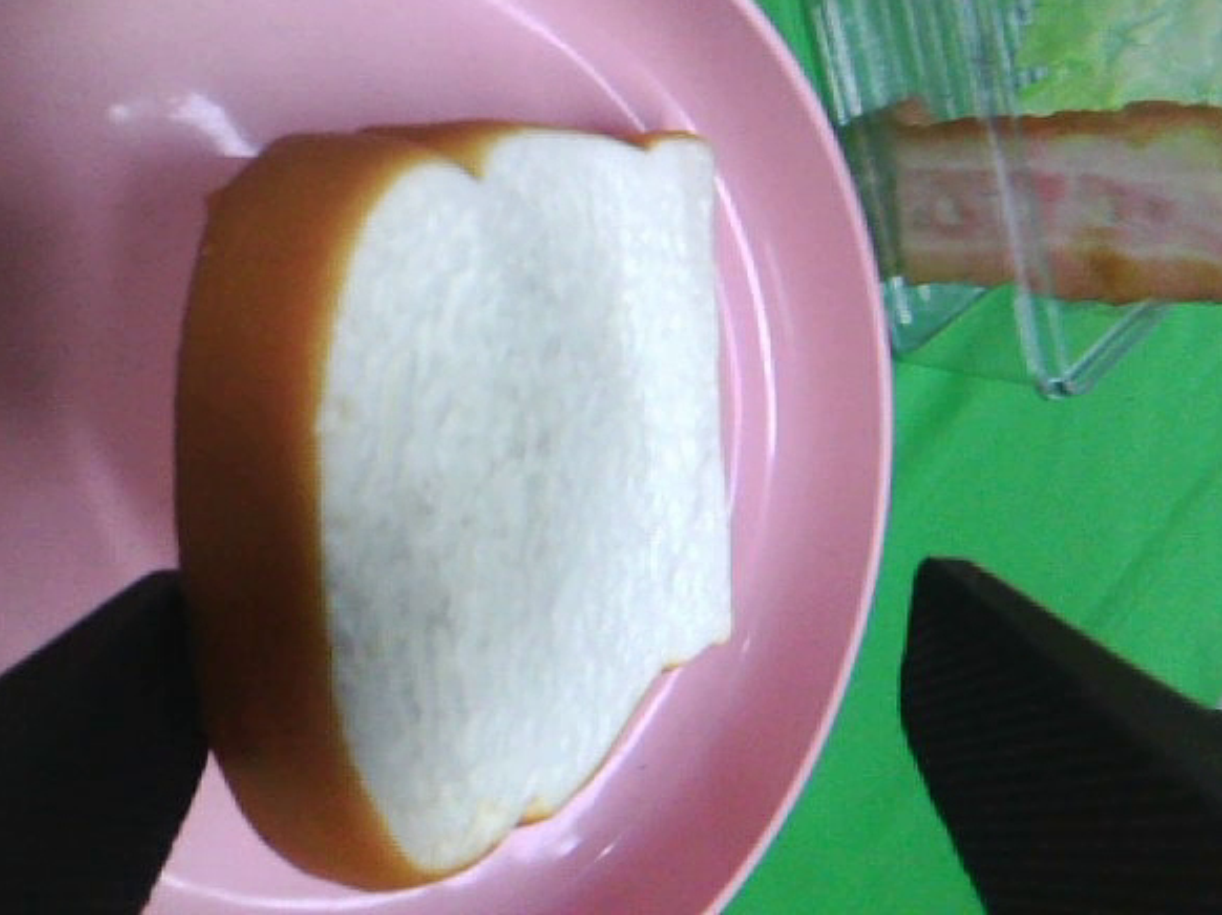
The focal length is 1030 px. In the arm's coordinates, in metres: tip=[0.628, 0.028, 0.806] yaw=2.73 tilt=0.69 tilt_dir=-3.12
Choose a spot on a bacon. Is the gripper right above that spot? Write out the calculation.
Bacon: pixel (1122, 192)
Spot straight below the gripper: (299, 517)
Offset right in the picture: about 0.160 m
Offset up in the picture: about 0.061 m
Picture right, in the arm's axes = (cos(yaw), sin(yaw)) = (cos(2.73), sin(2.73)) = (-0.916, 0.400)
Picture up, in the arm's axes = (-sin(yaw), cos(yaw)) = (-0.400, -0.916)
Move = offset right * picture right + offset up * picture up = 0.160 * (-0.916, 0.400) + 0.061 * (-0.400, -0.916) = (-0.171, 0.008) m
Goal = tip + move = (0.628, 0.028) + (-0.171, 0.008) = (0.457, 0.036) m
Length of the move = sqrt((-0.171)^2 + 0.008^2) = 0.171 m
Lined up (within 0.02 m)? 0.171 >= 0.02, so no
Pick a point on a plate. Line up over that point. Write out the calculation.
Plate: pixel (101, 74)
Spot straight below the gripper: (299, 517)
Offset right in the picture: about -0.030 m
Offset up in the picture: about 0.069 m
Picture right, in the arm's axes = (cos(yaw), sin(yaw)) = (cos(2.73), sin(2.73)) = (-0.916, 0.400)
Picture up, in the arm's axes = (-sin(yaw), cos(yaw)) = (-0.400, -0.916)
Move = offset right * picture right + offset up * picture up = -0.030 * (-0.916, 0.400) + 0.069 * (-0.400, -0.916) = (0.000, -0.075) m
Goal = tip + move = (0.628, 0.028) + (0.000, -0.075) = (0.628, -0.047) m
Length of the move = sqrt(0.000^2 + (-0.075)^2) = 0.075 m
Lined up before moving (within 0.02 m)? 0.075 >= 0.02, so no
